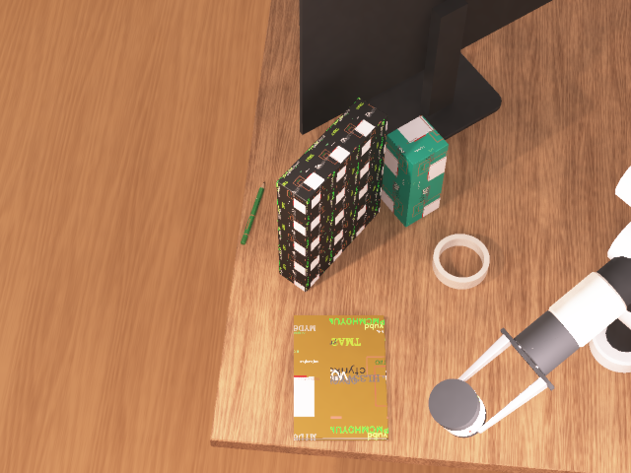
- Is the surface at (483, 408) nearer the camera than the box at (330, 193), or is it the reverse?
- The surface at (483, 408) sits closer.
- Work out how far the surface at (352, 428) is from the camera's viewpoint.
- Roughly 2.17 m.
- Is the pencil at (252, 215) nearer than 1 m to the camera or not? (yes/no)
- No
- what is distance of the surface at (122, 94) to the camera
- About 3.53 m from the camera.
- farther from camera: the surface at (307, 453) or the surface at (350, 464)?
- My answer is the surface at (350, 464).
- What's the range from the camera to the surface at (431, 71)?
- It's 2.38 m away.
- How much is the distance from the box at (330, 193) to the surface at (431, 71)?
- Just about 0.37 m.
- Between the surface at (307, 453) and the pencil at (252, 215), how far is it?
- Approximately 0.43 m.
